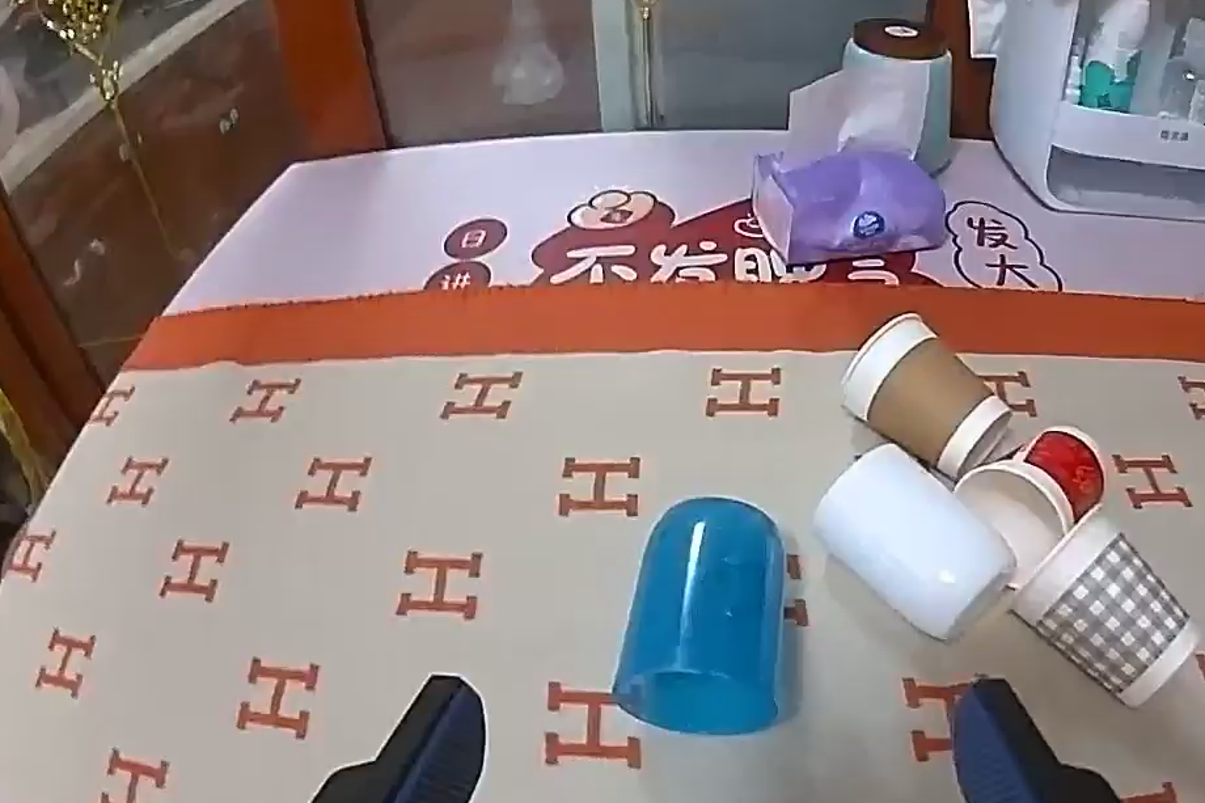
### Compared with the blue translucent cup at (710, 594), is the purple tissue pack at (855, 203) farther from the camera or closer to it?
farther

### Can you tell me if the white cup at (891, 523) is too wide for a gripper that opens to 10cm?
Nope

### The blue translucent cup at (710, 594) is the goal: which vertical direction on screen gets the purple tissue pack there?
down

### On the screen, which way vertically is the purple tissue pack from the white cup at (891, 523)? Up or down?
up

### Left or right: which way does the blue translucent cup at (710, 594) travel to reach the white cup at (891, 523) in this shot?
right

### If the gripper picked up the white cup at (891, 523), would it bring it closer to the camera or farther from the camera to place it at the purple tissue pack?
farther

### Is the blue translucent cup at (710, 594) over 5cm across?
Yep

